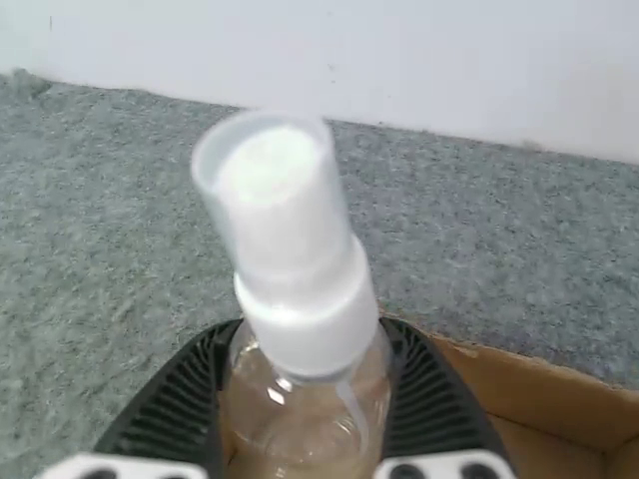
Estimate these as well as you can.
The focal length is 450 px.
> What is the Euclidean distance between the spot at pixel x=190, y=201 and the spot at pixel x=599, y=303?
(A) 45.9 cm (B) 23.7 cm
(B) 23.7 cm
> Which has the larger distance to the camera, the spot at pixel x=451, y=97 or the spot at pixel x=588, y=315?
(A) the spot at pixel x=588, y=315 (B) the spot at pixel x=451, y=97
(B) the spot at pixel x=451, y=97
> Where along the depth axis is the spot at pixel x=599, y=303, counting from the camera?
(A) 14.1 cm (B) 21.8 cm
(B) 21.8 cm
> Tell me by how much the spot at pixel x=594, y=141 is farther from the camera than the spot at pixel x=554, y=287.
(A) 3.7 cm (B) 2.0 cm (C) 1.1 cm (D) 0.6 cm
(A) 3.7 cm
